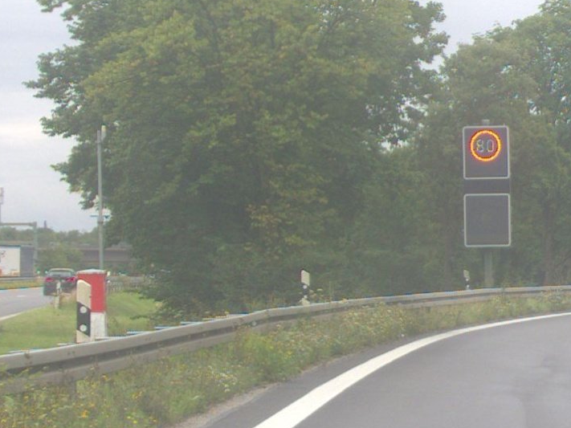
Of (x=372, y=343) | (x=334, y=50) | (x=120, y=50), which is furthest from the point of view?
(x=120, y=50)

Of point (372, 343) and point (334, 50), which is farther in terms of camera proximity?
point (334, 50)

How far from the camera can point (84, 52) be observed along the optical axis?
5940 centimetres

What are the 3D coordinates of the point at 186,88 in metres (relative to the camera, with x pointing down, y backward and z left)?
(-2.31, -51.23, 1.83)

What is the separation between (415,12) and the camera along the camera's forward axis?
166 feet

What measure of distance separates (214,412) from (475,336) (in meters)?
30.0

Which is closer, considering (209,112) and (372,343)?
(372,343)

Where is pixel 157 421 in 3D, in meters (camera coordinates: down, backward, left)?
(1.67, -22.26, 1.04)

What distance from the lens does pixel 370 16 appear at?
2024 inches

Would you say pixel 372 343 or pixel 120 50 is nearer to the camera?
pixel 372 343

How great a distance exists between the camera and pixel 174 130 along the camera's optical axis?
2020 inches

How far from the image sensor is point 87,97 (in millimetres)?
60193

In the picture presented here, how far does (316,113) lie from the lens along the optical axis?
50311 mm

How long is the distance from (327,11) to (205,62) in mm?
2394

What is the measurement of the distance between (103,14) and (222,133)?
3.77m

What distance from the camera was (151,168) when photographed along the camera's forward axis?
51675 mm

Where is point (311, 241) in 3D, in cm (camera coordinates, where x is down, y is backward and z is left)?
(52, -5228, -48)

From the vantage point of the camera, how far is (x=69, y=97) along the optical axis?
60.1 m

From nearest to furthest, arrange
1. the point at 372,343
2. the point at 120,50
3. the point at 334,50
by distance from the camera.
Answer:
1. the point at 372,343
2. the point at 334,50
3. the point at 120,50

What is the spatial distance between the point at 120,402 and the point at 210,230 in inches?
1633

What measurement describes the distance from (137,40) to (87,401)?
96.9 ft

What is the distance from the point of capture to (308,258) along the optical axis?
51943 millimetres

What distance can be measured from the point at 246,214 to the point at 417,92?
22.2 ft
